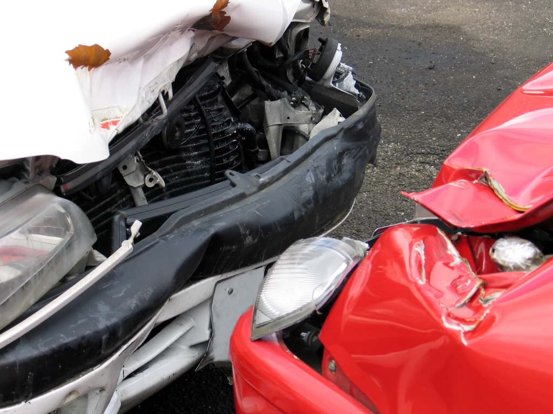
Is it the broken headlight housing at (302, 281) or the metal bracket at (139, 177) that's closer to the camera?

broken headlight housing

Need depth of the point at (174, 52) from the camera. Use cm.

192

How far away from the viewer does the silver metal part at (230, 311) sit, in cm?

189

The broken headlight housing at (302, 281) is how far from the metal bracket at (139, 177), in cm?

58

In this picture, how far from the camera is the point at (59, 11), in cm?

173

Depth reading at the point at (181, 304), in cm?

180

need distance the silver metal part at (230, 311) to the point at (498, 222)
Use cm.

69

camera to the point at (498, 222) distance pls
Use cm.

150

